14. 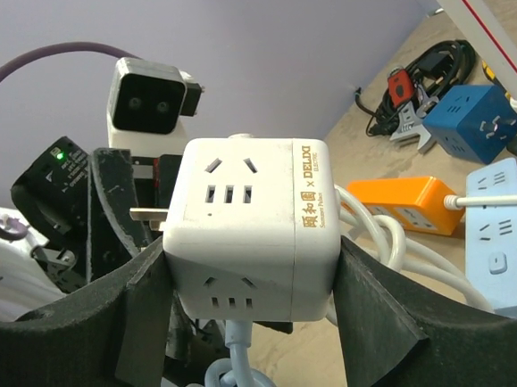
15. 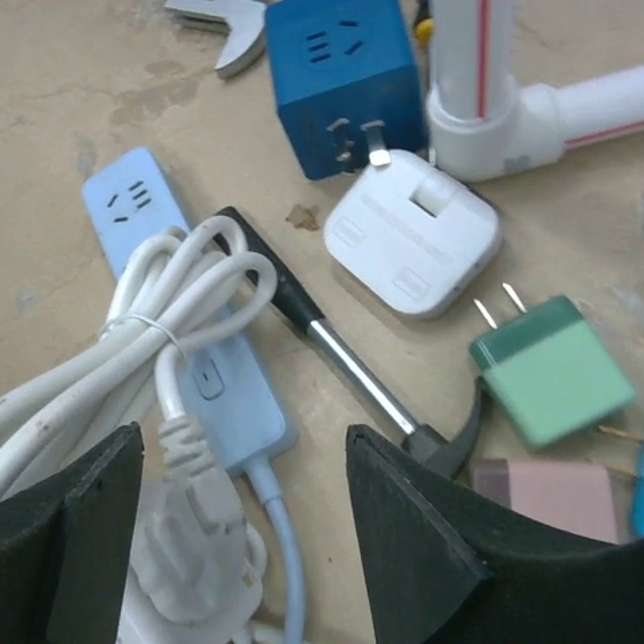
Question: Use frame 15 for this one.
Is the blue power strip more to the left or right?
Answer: left

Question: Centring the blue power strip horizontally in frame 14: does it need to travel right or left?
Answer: left

